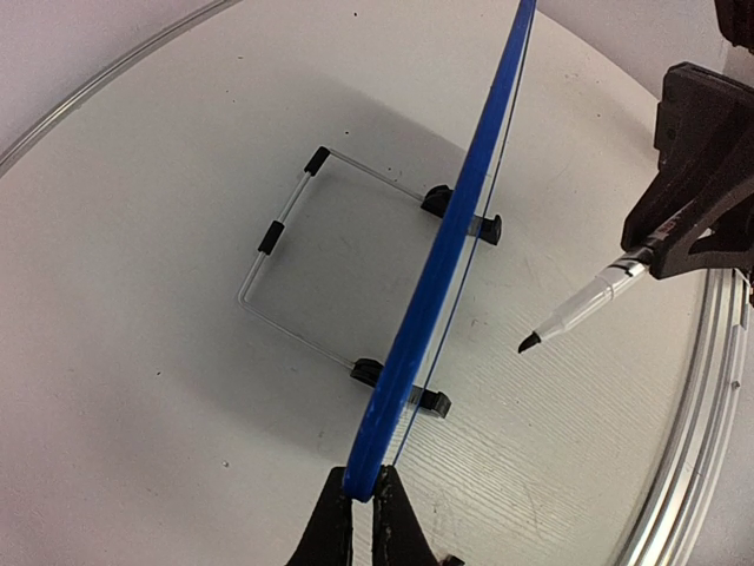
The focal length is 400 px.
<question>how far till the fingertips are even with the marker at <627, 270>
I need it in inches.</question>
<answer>~1.5in</answer>
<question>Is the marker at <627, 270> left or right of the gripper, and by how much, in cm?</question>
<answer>right 8.4cm</answer>
